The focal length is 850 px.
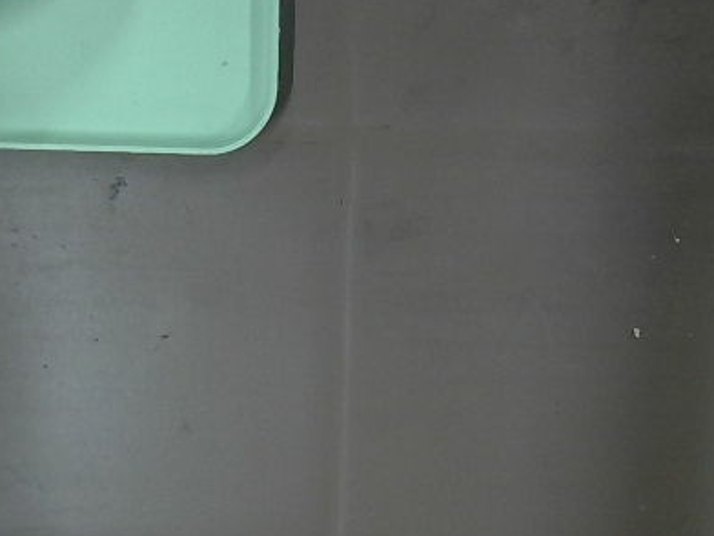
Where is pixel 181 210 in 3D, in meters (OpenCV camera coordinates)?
(-0.091, -0.030, 0.432)

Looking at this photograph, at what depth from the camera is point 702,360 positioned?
0.47 meters

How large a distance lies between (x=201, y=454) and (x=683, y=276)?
27.4 cm

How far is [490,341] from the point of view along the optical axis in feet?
1.49

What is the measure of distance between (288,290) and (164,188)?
83mm

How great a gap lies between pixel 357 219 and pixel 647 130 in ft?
0.51

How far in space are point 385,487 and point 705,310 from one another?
196 mm

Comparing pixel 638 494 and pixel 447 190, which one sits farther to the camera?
pixel 638 494

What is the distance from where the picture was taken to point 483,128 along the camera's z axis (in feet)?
1.44

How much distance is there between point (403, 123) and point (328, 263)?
0.266 ft

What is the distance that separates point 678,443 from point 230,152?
29.0 cm

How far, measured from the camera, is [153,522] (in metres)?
0.46

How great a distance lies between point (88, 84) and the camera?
0.42m

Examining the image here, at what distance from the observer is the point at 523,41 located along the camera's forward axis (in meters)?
0.43

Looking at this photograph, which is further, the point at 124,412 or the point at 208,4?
the point at 124,412

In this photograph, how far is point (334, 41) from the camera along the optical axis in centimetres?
42.6

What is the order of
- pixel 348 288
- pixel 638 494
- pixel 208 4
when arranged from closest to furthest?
pixel 208 4, pixel 348 288, pixel 638 494

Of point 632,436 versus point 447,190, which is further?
point 632,436

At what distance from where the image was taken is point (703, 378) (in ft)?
1.53

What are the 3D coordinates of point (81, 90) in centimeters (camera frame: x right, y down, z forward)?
(-13.8, -8.9, 41.9)

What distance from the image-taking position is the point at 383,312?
44.9 cm

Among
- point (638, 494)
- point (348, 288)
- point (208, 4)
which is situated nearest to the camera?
point (208, 4)

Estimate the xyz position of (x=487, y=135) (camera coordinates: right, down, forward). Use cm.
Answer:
(6.6, -6.7, 43.8)
